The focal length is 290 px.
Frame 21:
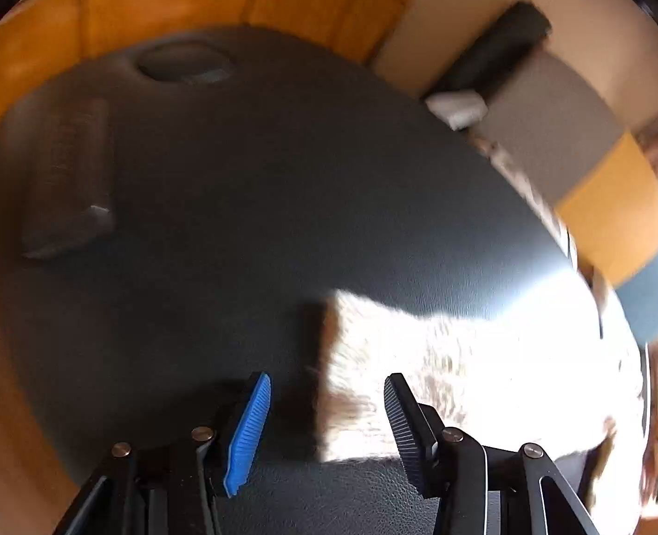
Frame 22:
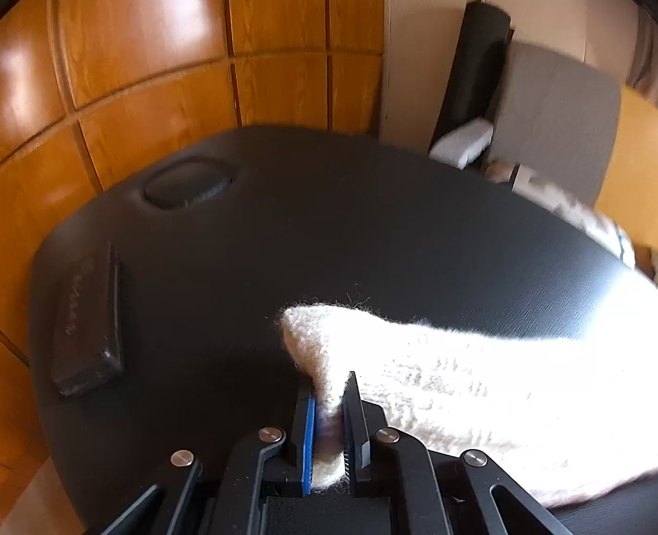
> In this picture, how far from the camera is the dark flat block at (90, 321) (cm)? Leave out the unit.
16.7
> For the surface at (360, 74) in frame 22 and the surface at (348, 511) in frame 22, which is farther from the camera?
surface at (360, 74) in frame 22
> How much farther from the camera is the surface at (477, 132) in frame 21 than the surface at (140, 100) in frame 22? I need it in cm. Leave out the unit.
31.3
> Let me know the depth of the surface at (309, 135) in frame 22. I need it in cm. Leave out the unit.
47.8
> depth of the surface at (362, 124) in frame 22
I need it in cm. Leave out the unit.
105.2
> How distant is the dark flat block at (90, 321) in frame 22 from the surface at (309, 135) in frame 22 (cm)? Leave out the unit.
44.4
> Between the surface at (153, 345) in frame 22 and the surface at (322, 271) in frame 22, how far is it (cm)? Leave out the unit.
13.9
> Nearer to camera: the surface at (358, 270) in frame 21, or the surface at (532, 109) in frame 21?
surface at (358, 270) in frame 21
